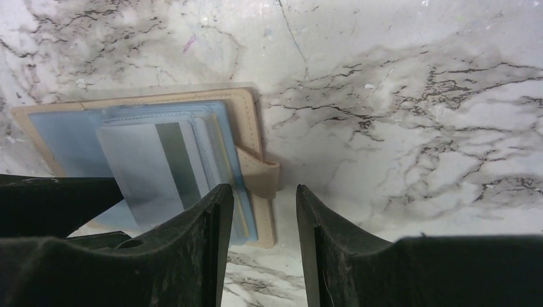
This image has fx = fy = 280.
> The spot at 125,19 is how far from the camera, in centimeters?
Roughly 14.3 cm.
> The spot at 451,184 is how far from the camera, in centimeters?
Roughly 13.2 cm.
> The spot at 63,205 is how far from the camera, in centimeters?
Roughly 15.2 cm.
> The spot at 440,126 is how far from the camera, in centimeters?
Roughly 12.3 cm.
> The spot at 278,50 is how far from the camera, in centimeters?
Roughly 12.9 cm.
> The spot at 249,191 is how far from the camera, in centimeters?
Roughly 16.0 cm.
